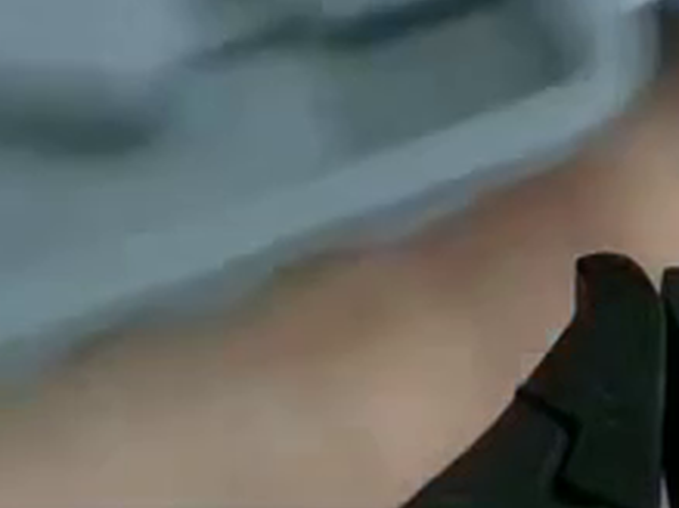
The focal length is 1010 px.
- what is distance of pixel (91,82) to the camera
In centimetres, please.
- 14.4 cm
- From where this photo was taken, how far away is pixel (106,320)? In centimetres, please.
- 13.3 cm
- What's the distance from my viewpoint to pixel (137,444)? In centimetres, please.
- 14.1 cm
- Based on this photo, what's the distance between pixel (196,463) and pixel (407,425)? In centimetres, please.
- 2.7 cm
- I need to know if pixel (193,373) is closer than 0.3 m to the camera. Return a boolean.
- True
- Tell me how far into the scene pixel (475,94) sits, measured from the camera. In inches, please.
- 5.5 in
